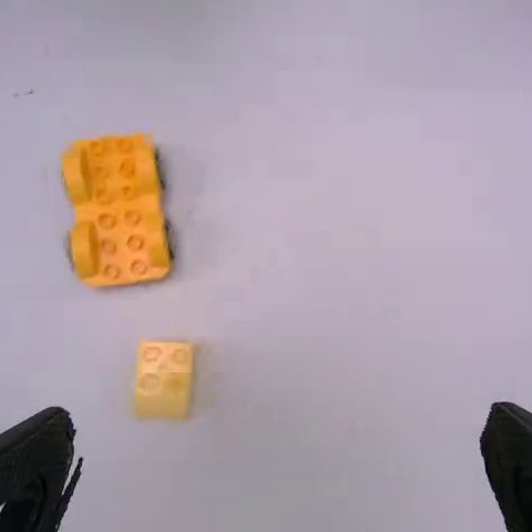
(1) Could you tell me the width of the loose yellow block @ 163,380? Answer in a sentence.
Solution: I'd estimate 3.3 cm.
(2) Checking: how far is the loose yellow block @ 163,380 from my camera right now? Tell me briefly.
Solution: Maybe 25.3 cm.
